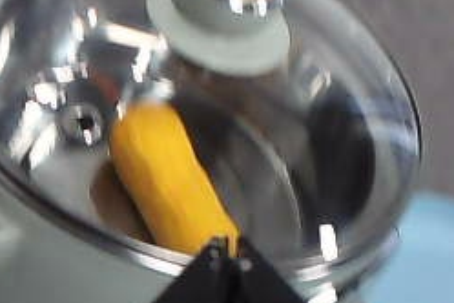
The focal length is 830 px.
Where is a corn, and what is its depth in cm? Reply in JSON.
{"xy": [166, 177], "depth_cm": 41.2}
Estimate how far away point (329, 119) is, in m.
0.465
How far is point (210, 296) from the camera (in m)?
0.108
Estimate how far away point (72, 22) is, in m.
0.453
